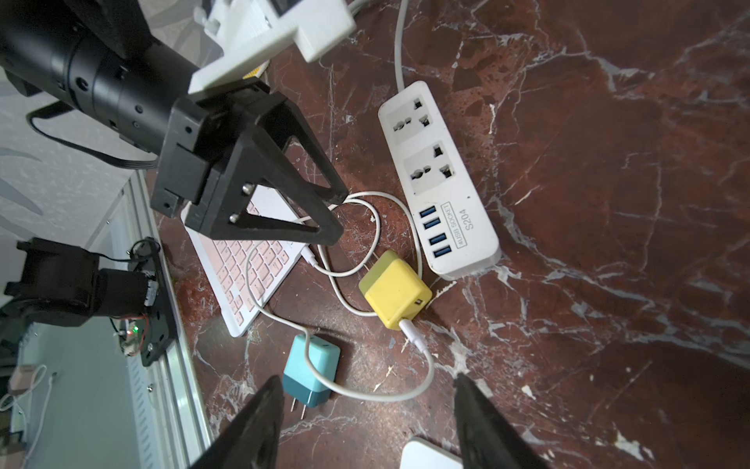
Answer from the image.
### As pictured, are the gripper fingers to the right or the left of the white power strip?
left

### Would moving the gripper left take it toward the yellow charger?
no

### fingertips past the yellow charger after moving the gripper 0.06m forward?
no

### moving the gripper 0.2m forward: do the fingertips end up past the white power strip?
yes

